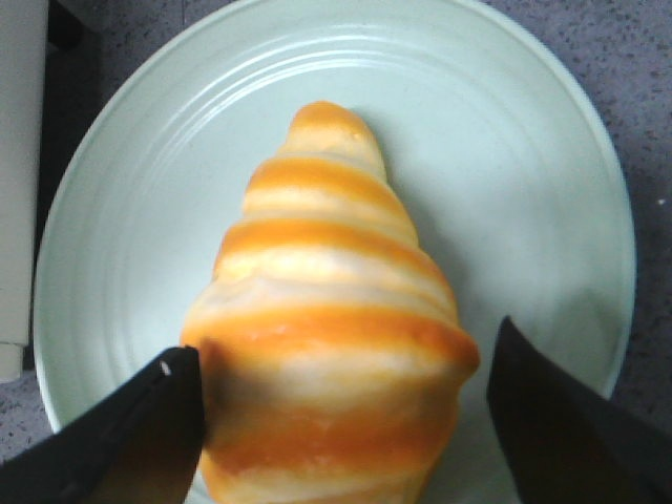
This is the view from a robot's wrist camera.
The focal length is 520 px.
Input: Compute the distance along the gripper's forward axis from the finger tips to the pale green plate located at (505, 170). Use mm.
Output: Approximately 66 millimetres.
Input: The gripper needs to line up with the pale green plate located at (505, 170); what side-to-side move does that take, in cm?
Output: For the pale green plate located at (505, 170): 5.2 centimetres right.
